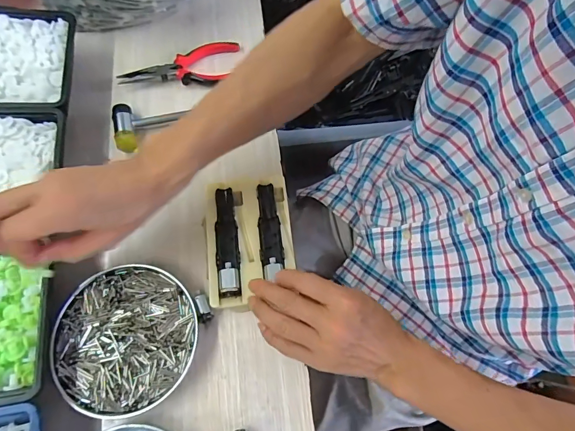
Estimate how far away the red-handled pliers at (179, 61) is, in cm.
47.3
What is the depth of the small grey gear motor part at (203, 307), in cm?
36.2
